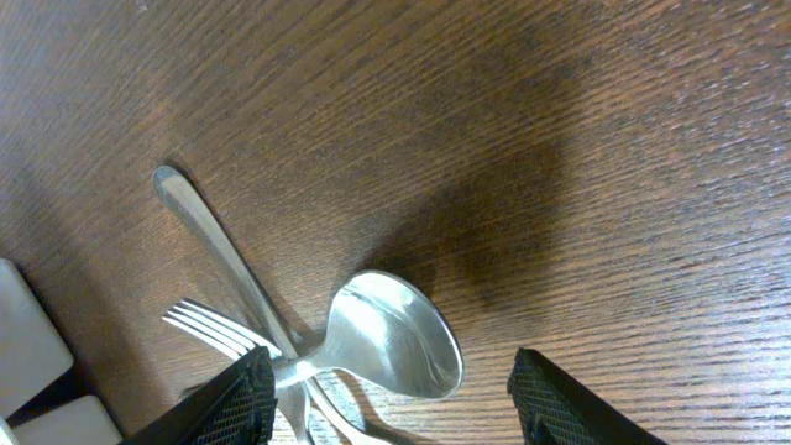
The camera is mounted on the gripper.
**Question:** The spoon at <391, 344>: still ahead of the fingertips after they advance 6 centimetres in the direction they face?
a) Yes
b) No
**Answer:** b)

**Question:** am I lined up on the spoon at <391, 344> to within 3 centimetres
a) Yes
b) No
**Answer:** a)

